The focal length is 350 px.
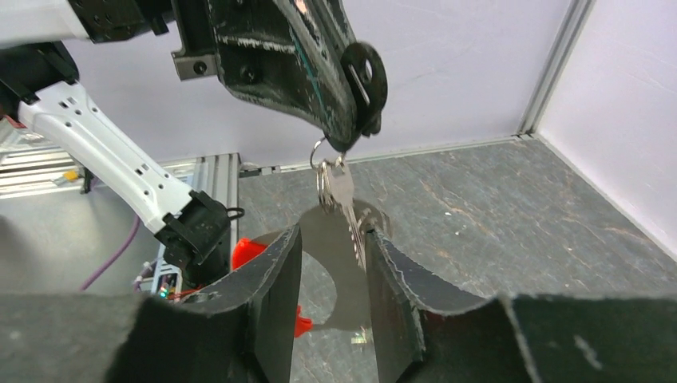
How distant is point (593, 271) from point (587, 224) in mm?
109

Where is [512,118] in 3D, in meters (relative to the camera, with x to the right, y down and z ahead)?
(0.443, -0.187, 0.863)

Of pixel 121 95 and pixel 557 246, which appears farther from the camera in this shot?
pixel 121 95

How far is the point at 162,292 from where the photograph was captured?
50.9 centimetres

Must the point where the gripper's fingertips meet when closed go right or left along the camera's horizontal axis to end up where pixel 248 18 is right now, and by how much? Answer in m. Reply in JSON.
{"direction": "left", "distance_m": 0.034}

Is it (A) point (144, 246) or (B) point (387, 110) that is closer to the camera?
(A) point (144, 246)

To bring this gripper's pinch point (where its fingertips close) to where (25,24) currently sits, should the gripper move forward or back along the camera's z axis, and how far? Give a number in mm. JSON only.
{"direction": "forward", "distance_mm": 135}

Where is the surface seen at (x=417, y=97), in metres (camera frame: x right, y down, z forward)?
(0.182, -0.213, 0.772)

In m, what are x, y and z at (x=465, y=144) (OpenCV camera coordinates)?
(0.298, -0.111, 0.797)

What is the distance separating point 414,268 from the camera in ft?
0.310

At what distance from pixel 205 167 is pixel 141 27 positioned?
52.7cm

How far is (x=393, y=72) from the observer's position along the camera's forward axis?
0.718 m

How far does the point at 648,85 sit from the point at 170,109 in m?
0.875

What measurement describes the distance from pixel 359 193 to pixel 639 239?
0.494m

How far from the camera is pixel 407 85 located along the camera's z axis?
746 mm

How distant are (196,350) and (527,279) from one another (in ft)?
1.957

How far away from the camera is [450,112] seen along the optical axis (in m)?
0.817

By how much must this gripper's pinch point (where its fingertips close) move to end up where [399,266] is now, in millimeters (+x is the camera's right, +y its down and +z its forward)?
(19, 4, -53)

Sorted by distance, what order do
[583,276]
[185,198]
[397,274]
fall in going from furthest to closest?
[583,276] → [185,198] → [397,274]

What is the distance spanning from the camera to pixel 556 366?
0.029 metres

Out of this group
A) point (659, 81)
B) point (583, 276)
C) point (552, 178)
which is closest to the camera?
point (583, 276)

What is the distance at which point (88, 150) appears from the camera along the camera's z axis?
1.279 ft

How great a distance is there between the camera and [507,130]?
34.98 inches

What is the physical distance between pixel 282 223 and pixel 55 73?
0.375m

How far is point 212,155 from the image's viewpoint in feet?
2.513

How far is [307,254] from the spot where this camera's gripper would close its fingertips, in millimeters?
431

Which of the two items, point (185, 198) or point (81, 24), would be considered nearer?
point (81, 24)
